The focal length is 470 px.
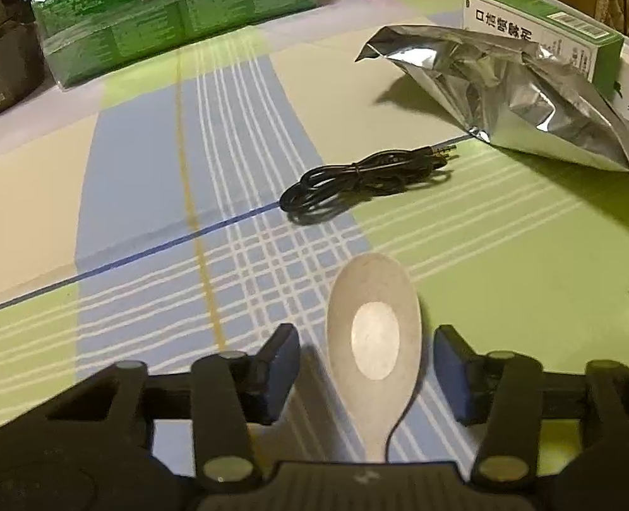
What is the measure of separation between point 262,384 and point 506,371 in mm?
55

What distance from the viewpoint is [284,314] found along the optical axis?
19.1 cm

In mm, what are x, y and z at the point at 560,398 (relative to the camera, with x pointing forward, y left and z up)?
(89, -52, -32)

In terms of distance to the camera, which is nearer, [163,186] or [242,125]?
[163,186]

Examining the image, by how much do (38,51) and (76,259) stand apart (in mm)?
299

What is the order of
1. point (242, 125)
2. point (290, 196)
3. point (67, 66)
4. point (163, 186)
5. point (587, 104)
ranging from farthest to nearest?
point (67, 66)
point (242, 125)
point (163, 186)
point (290, 196)
point (587, 104)

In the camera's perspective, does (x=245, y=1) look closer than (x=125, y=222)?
No

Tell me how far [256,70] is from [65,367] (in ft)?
0.826

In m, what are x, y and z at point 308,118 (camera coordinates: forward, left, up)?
(0.282, 0.005, 0.084)

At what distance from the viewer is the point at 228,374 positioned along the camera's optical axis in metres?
0.097

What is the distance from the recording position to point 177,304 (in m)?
0.203

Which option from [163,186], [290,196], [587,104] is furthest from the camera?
[163,186]

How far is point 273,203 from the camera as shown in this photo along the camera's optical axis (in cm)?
23.6

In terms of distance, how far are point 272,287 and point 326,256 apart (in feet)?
0.090

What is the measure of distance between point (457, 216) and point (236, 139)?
143 mm

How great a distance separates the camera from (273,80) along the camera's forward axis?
32.3 centimetres

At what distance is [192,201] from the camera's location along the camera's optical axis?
0.247m

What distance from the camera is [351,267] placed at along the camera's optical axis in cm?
16.5

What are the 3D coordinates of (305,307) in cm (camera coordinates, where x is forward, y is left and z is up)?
(19.2, 0.4, -2.1)

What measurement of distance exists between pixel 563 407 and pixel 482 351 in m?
0.075

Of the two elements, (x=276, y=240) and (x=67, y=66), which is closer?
(x=276, y=240)

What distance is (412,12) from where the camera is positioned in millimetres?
378

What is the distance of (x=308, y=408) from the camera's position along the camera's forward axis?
159 millimetres
